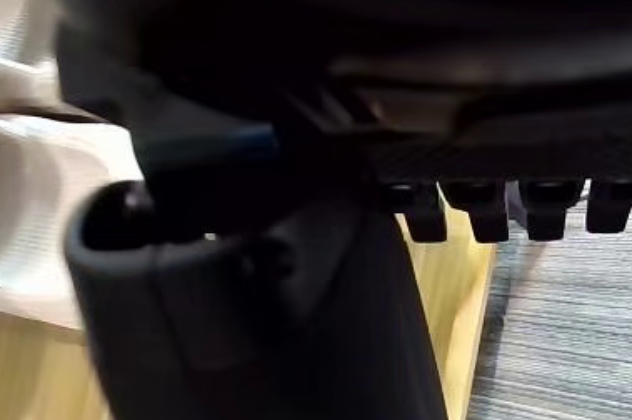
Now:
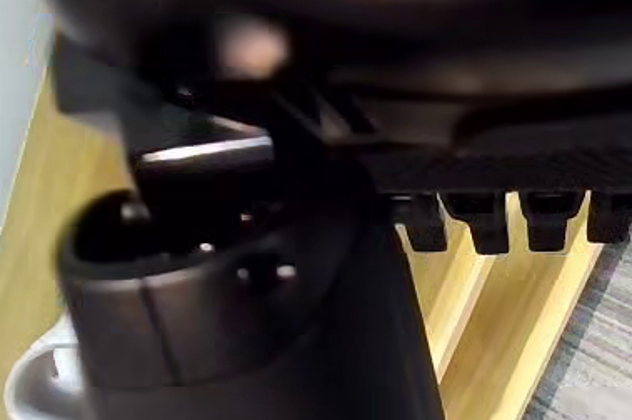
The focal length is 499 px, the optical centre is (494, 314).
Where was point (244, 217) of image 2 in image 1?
on the gripper
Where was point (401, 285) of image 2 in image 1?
on the gripper
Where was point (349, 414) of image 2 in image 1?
on the gripper
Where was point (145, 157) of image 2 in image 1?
on the gripper
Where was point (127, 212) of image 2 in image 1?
on the gripper
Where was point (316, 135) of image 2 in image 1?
on the gripper
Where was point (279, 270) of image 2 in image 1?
on the gripper
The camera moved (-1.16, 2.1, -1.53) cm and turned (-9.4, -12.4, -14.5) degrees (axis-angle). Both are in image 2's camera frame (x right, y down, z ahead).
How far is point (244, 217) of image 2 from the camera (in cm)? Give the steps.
Same point in image 1: it moves with the camera, so can't triangulate
Depth ≈ 5.3 cm
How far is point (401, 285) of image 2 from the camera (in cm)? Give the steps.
Same point in image 1: it moves with the camera, so can't triangulate
Depth ≈ 6.1 cm
